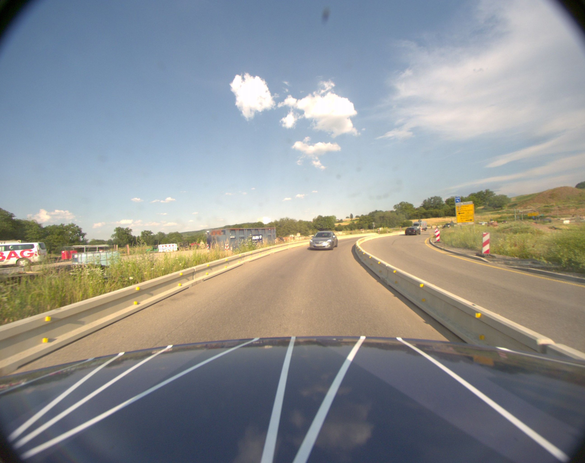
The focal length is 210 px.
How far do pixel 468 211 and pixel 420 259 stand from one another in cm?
2705

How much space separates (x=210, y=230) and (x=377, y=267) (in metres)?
14.9

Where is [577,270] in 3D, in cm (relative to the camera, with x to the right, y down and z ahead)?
(908, 116, 657)

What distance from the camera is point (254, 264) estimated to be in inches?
404

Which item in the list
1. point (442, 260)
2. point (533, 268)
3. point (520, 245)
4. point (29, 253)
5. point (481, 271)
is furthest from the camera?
point (29, 253)

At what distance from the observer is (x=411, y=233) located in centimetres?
3488

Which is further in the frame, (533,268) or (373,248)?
(373,248)

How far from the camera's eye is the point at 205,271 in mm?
6542

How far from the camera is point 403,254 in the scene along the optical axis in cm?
1307

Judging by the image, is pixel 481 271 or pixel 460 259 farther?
pixel 460 259

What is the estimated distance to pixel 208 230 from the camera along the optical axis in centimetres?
1760

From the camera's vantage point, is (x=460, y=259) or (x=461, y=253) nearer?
(x=460, y=259)

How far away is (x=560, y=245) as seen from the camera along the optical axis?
6829 millimetres

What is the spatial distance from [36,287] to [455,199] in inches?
1573

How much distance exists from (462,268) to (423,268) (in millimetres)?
1503

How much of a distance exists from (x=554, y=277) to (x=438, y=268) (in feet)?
9.81

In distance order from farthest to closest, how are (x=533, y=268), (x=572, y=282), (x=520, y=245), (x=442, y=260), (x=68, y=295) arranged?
(x=520, y=245) → (x=442, y=260) → (x=533, y=268) → (x=572, y=282) → (x=68, y=295)

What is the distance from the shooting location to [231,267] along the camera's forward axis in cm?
856

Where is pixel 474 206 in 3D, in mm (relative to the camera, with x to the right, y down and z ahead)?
(25702, -3838, 29156)

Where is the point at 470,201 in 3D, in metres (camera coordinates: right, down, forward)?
(25.21, -4.64, 29.30)

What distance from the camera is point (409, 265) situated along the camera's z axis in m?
9.22

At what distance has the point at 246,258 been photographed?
401 inches

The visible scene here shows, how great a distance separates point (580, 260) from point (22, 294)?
1382 cm
